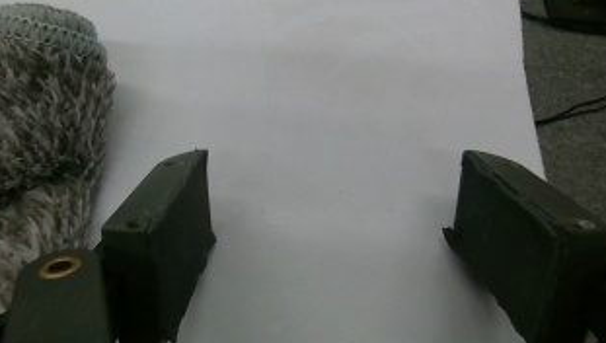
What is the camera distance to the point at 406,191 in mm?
116

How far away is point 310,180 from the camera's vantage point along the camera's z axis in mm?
117

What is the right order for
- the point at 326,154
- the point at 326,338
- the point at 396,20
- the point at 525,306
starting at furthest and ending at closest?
the point at 396,20
the point at 326,154
the point at 326,338
the point at 525,306

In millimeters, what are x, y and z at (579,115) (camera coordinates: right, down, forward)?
(627, -126, 954)

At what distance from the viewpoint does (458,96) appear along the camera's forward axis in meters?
0.129

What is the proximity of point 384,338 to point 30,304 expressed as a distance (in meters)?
0.074

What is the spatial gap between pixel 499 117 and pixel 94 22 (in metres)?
0.135

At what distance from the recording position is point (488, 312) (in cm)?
10.4

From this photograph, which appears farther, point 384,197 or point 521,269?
point 384,197

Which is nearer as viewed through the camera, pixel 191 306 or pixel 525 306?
pixel 525 306

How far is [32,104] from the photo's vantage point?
9.8cm

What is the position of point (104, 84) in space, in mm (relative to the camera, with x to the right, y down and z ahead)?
(-53, -23, 112)

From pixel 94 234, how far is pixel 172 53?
6.3cm

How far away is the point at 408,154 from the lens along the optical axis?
12.1 centimetres

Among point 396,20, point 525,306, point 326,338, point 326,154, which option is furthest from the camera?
point 396,20

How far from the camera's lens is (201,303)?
4.04 inches

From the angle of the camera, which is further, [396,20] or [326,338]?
[396,20]

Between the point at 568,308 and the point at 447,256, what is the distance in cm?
4.1

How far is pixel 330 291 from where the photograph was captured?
0.105 meters

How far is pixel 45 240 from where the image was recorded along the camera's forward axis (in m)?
0.097

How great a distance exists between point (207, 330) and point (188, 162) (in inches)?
1.63

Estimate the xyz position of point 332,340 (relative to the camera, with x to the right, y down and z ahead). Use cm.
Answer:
(0.7, 3.9, 10.0)

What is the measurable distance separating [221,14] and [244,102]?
0.038 metres
